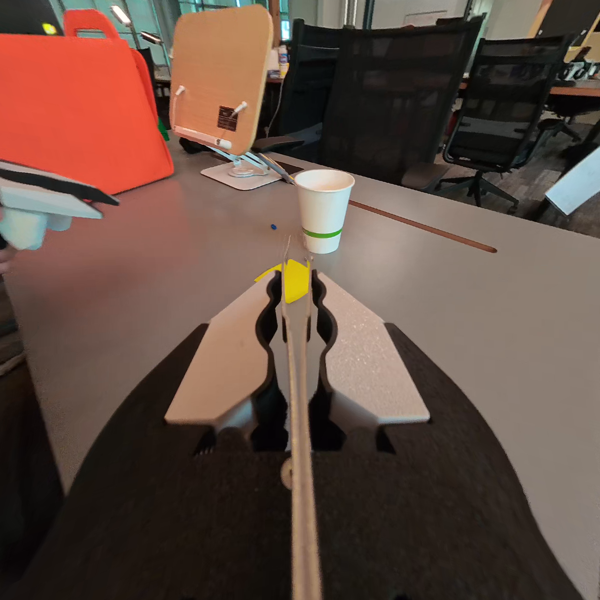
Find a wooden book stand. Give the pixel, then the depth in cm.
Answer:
(221, 81), 52.7 cm

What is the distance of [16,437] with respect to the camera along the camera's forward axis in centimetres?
25.4

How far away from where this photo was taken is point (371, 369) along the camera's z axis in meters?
0.076

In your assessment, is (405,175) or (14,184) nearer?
(14,184)

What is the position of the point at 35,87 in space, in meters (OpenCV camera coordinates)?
(-0.466, -0.375, 0.444)

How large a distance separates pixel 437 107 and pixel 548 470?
0.978 meters

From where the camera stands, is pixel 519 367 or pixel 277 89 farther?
pixel 277 89

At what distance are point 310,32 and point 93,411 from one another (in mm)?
1435

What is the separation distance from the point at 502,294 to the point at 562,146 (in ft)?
15.808

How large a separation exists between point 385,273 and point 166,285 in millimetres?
330

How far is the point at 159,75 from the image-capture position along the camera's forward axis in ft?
14.644

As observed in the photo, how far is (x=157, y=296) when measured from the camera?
0.355 meters

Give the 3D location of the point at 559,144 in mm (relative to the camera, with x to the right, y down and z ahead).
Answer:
(3515, -2106, 3409)

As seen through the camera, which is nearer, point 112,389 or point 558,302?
point 112,389

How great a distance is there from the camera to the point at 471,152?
5.953ft

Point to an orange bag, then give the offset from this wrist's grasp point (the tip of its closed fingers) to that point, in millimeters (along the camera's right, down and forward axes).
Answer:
(74, 107), offset (-441, -363, 342)

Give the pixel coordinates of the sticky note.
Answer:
(295, 282)

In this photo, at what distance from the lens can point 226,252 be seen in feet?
1.417

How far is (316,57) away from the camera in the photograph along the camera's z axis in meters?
1.082

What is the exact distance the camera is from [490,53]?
147.3 centimetres

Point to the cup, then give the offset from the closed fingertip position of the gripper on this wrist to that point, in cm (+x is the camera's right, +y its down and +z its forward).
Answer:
[324,207], offset (3.7, -11.7, 21.0)
